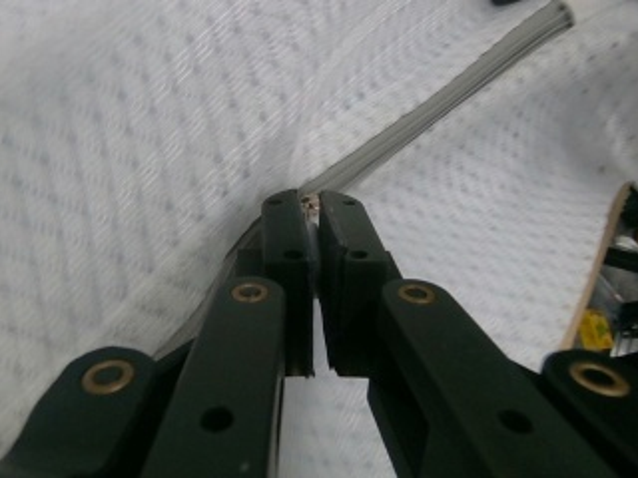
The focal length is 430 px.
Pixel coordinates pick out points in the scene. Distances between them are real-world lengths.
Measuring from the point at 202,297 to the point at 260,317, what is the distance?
0.133 ft

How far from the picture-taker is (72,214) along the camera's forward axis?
0.100 meters

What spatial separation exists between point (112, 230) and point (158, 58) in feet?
0.172

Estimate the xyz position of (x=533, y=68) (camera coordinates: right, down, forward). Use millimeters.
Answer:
(66, -53, 140)

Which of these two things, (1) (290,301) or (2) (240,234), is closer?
(1) (290,301)

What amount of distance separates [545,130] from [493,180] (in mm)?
26

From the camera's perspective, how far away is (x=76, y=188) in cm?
10.1

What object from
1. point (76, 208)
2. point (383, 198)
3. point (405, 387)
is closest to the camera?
point (405, 387)

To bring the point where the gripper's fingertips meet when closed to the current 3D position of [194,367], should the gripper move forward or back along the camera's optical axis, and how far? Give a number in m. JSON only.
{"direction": "back", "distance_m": 0.050}

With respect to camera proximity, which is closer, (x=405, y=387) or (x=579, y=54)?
(x=405, y=387)

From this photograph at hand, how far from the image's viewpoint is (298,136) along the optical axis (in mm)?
129

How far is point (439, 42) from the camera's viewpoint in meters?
0.159

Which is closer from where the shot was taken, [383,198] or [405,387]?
[405,387]

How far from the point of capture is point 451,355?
2.44 inches

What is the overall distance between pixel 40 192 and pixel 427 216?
0.371 ft

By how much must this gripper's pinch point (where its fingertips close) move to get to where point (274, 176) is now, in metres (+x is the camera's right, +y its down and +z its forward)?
(-0.008, -0.013, 0.014)

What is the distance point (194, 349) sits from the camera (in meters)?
0.061

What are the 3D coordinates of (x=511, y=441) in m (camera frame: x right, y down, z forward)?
(0.021, 0.022, 0.049)

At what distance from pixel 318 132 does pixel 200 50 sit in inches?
1.69

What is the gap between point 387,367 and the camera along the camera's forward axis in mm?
78

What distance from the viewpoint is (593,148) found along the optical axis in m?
0.169

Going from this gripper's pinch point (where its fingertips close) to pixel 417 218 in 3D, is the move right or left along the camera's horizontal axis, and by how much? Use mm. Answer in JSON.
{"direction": "right", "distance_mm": 37}

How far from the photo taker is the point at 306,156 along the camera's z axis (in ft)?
0.415

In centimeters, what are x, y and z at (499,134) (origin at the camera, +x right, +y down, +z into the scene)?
(6.2, -3.6, 15.5)

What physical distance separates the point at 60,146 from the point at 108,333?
0.157 feet

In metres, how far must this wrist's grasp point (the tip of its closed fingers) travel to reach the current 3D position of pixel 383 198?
0.040

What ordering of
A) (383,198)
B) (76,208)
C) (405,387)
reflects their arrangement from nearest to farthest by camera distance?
(405,387)
(76,208)
(383,198)
